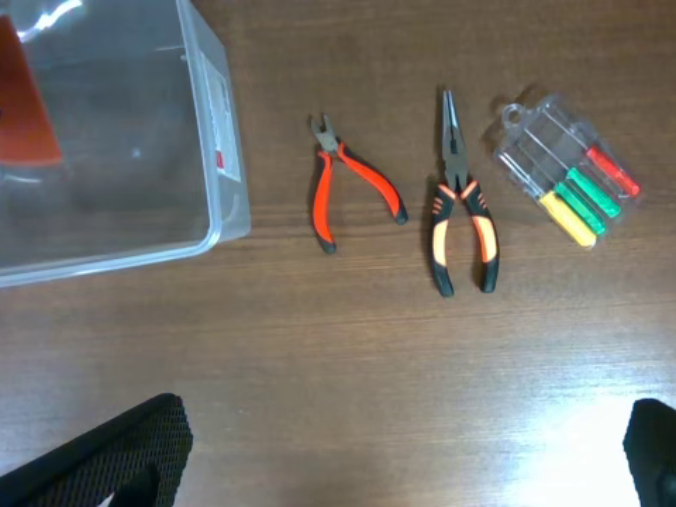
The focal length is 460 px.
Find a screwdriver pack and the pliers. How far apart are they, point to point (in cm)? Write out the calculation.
Screwdriver pack: pixel (554, 154), depth ~ 37.9 cm
Pliers: pixel (334, 148), depth ~ 37.5 cm
Gap across the image ~ 18.2 cm
Depth gap = 37.9 - 37.5 = 0.4 cm
Distance = sqrt(gap across the image**2 + depth gap**2) = sqrt(18.2**2 + 0.4**2) = 18.2 cm
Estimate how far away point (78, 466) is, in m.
0.065
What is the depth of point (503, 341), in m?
0.391
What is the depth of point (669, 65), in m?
0.382
